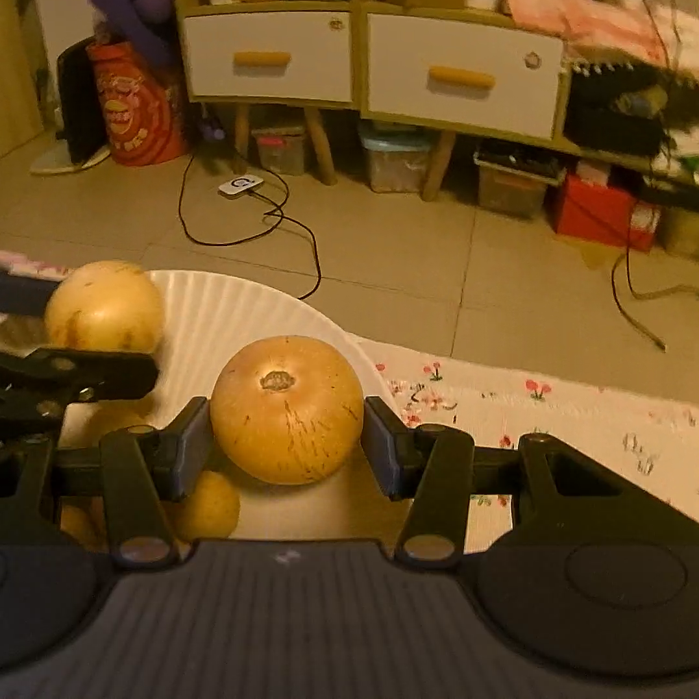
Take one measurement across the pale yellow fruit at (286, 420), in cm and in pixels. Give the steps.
True span ≈ 4.5 cm
Edge pixels: (286, 336), (286, 484)
Apparent span = 484 − 336 = 148 px
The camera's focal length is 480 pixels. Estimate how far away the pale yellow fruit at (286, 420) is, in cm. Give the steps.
Distance = focal length × true span / apparent span = 480 × 4.5 / 148 = 14.6 cm
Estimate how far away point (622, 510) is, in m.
0.05
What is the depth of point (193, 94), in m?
0.99
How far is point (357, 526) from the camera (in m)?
0.14
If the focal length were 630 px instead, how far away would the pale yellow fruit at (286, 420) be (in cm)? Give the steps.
Distance = focal length × true span / apparent span = 630 × 4.5 / 148 = 19.2 cm
